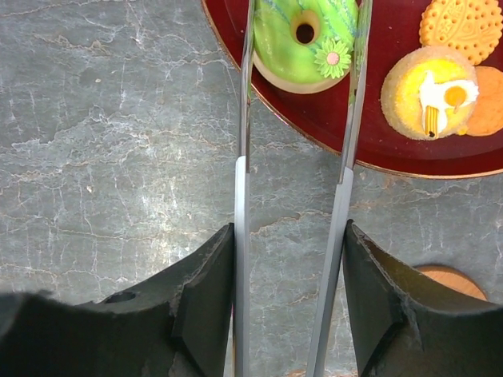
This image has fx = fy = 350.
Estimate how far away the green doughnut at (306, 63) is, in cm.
15.9
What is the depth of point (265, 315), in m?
0.252
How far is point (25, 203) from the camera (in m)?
0.244
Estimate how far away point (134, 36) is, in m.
0.225
